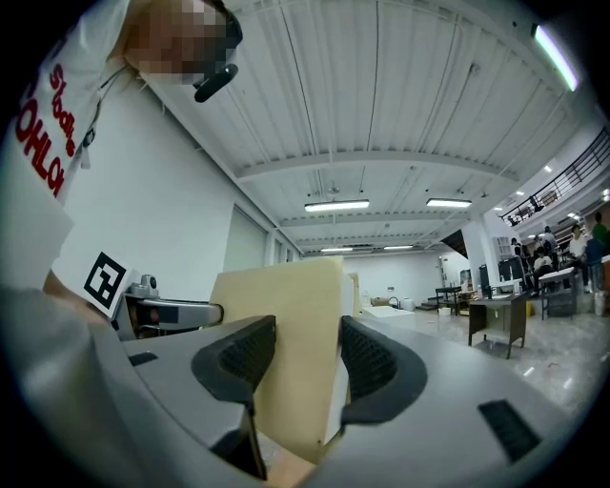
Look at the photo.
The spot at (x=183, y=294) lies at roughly 1208mm from the camera.
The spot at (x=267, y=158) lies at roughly 1863mm from the camera.
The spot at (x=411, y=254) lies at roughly 4834mm from the camera.
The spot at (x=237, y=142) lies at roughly 1551mm from the camera.
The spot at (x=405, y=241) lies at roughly 4482mm from the camera.
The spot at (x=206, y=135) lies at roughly 1256mm from the camera.
